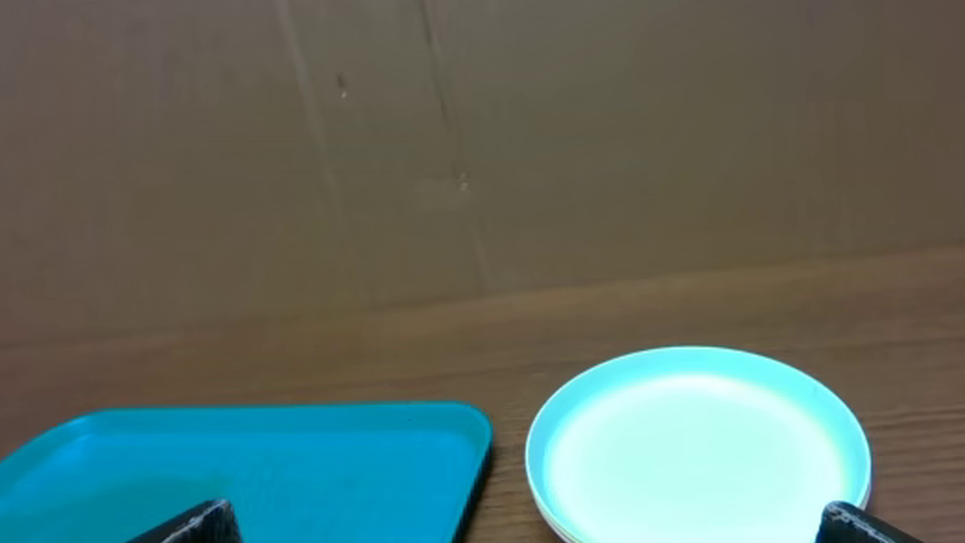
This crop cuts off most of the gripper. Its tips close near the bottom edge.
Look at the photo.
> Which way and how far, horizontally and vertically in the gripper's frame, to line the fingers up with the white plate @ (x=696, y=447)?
10.2 cm to the right, 15.2 cm down
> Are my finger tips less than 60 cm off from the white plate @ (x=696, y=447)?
yep
